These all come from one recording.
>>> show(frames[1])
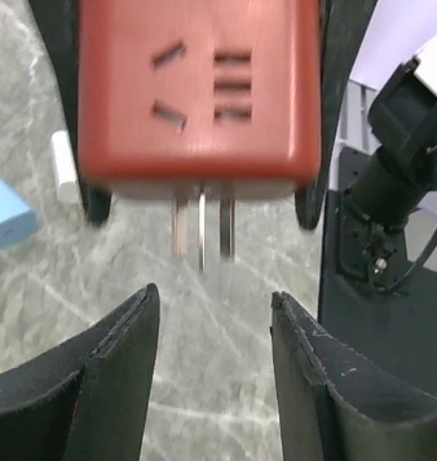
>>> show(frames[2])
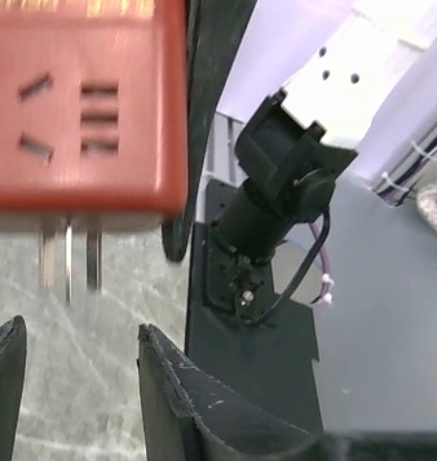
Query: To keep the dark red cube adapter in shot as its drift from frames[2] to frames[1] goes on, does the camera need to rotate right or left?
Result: Right.
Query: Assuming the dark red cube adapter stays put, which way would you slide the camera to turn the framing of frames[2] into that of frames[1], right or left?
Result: Left.
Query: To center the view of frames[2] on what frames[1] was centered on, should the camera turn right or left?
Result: Left.
